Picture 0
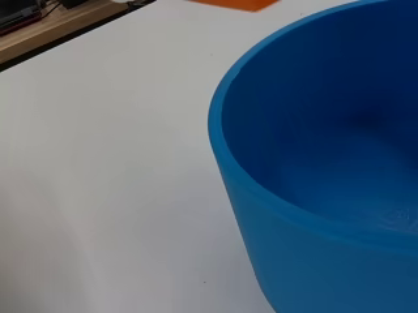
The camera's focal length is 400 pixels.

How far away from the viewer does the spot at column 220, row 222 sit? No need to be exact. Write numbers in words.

eleven inches

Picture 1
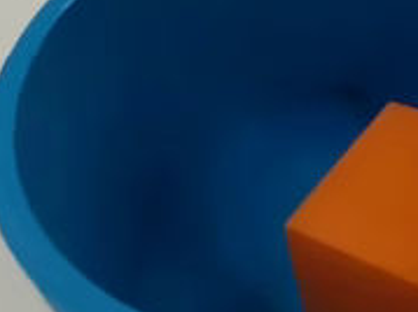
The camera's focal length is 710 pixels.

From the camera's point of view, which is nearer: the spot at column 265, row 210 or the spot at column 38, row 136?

the spot at column 38, row 136

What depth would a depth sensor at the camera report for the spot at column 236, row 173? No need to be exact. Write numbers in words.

ten inches

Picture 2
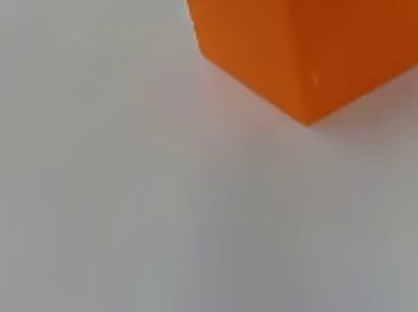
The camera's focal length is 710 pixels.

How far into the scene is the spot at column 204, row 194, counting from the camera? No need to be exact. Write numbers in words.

six inches

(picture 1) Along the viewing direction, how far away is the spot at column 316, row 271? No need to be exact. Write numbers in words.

seven inches

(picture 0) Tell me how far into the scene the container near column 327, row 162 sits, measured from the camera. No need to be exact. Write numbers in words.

ten inches

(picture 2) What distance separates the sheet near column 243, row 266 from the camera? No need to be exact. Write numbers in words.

five inches

